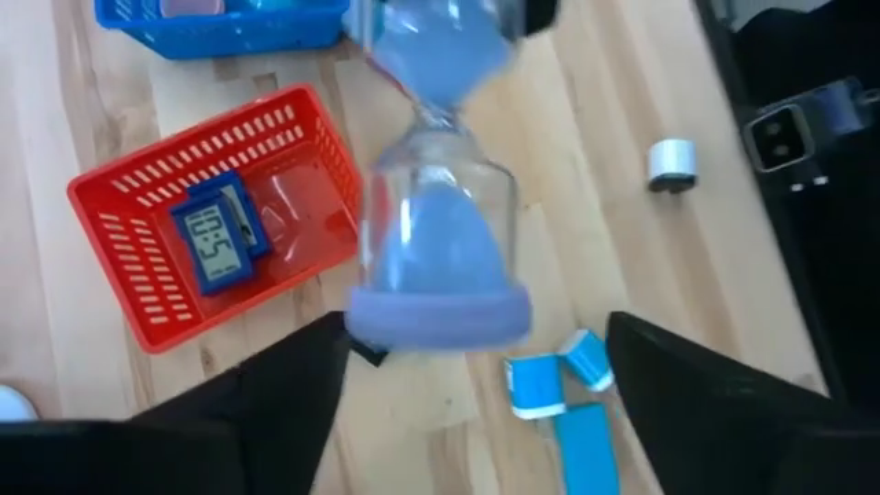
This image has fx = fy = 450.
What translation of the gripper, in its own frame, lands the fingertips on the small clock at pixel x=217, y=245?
0.154 meters left / 0.037 meters down / 0.168 meters forward

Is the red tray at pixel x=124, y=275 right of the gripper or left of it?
left

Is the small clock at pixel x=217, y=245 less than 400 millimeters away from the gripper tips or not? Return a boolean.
true

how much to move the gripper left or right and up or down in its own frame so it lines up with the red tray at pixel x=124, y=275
0.192 meters left / 0.043 meters down

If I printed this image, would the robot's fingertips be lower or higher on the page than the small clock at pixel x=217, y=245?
lower

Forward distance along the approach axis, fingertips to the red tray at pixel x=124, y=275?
about 0.134 meters

